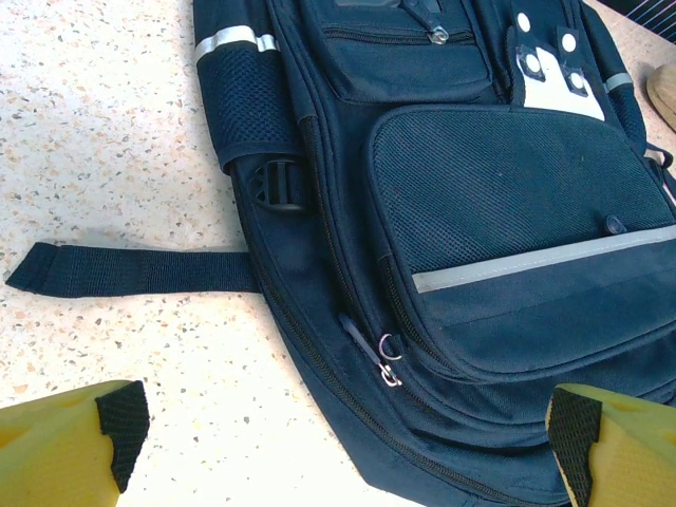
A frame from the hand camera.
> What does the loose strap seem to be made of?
It seems to be made of woven synthetic webbing.
> i need the depth for pixel column 428, row 398
(in meters) Tell me briefly.
Roughly 0.201 m from the viewpoint.
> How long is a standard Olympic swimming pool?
50 metres
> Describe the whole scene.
A dark navy bag with several zipped compartments, mesh panels and pale reflective strips lies on a light speckled surface. A loose strap stretches out to its left. Two yellow gripper fingers with dark textured pads show at the lower corners.
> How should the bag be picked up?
Grip a sturdy part of the bag firmly, such as a handle if one can be reached, and avoid pulling on the zipper pulls or the loose strap.
